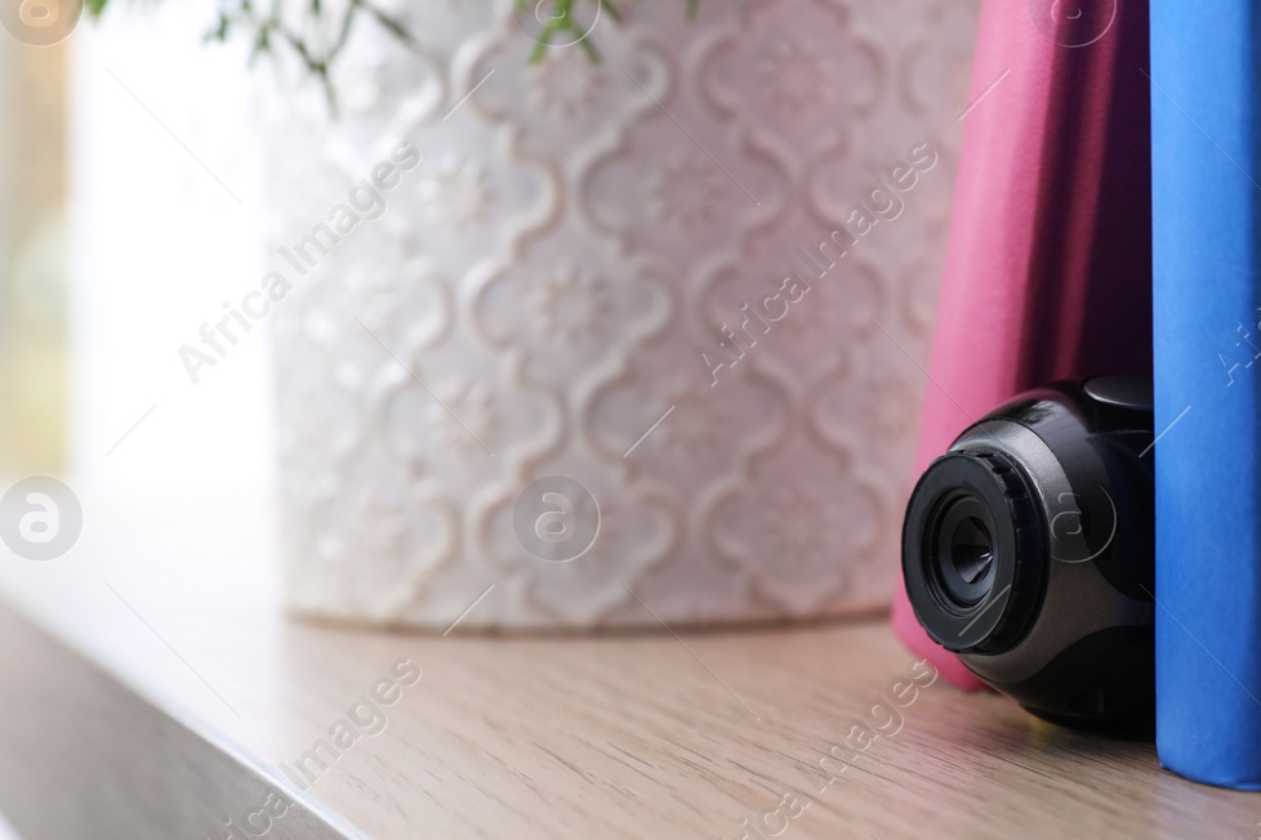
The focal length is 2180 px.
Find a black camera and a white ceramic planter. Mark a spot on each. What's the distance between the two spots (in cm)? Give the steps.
Black camera: at (1047, 550), depth ≈ 30.9 cm
White ceramic planter: at (615, 266), depth ≈ 39.4 cm
Difference in the image plane ≈ 8.0 cm
Depth difference = 39.4 - 30.9 = 8.5 cm
Straight-line distance = sqrt(difference in the image plane^2 + depth difference^2) = sqrt(8.0^2 + 8.5^2) = 11.7 cm
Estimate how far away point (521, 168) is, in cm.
39.3
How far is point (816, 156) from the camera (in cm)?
40.1
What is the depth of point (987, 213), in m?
0.345
